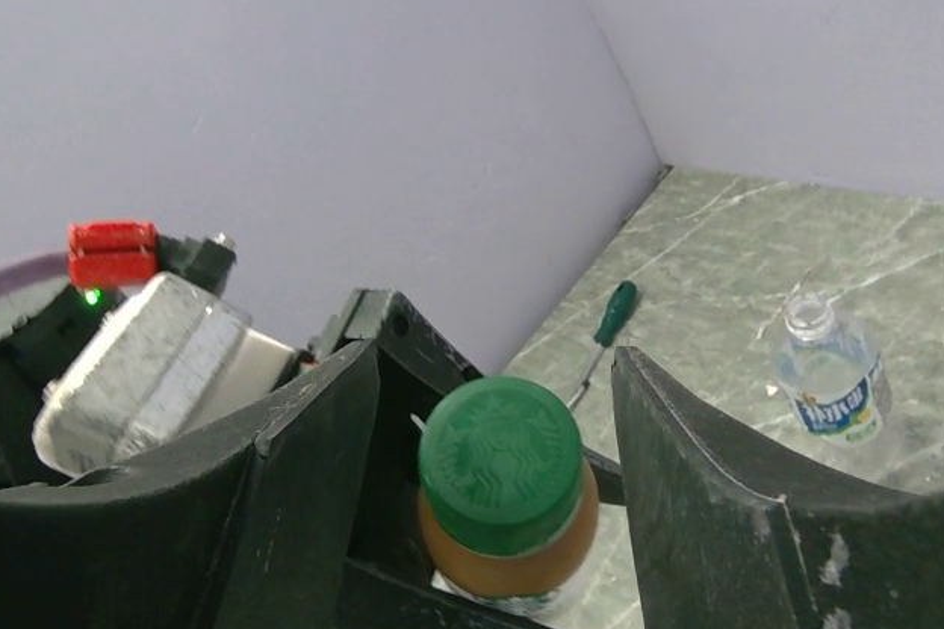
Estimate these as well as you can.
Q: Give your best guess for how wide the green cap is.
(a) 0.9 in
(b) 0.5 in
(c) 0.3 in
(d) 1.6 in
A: (d)
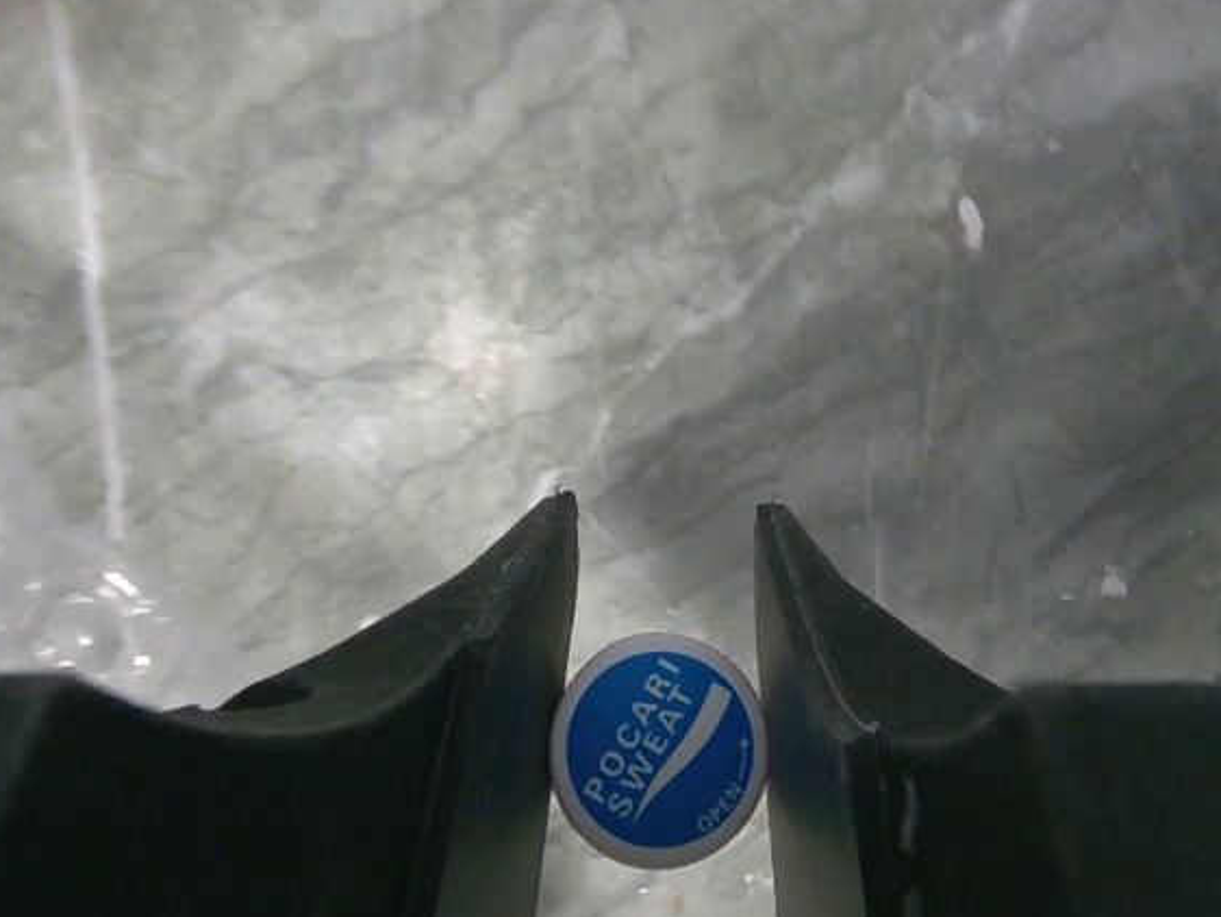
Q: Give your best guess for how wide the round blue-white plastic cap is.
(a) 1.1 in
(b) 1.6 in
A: (a)
